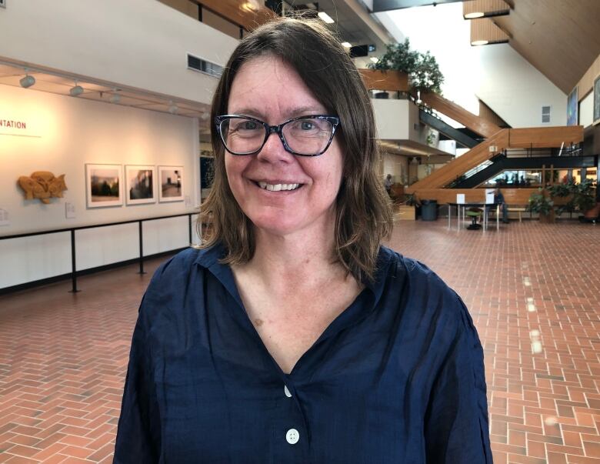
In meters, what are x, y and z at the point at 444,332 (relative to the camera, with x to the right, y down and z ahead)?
(0.31, 0.21, 1.12)

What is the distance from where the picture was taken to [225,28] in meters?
12.6

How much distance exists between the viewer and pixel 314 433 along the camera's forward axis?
1.08 metres

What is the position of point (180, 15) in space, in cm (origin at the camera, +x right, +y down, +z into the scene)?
(-229, -415, 1015)

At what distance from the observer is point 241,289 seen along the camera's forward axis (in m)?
1.26

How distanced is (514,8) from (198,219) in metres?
23.6

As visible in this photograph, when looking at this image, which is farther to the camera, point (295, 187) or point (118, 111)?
point (118, 111)

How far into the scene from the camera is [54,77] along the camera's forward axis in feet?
25.4

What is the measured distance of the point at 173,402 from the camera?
1124 millimetres

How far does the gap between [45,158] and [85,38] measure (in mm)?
2289

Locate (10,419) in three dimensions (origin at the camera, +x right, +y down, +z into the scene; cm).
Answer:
(-219, 142, 402)

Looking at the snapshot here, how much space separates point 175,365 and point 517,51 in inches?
1315

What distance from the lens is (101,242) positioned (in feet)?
33.8

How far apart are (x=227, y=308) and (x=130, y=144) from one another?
10.6 m

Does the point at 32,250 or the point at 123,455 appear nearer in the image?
the point at 123,455

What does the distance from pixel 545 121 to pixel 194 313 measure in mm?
33164

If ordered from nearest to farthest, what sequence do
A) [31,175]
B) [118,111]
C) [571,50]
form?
[31,175] < [118,111] < [571,50]

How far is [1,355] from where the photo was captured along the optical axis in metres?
5.48

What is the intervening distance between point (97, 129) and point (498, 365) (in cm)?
825

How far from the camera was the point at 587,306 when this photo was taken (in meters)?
7.32

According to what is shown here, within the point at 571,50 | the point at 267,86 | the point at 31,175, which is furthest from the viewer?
the point at 571,50

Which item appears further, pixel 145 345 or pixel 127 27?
pixel 127 27

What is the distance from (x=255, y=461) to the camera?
1076 mm
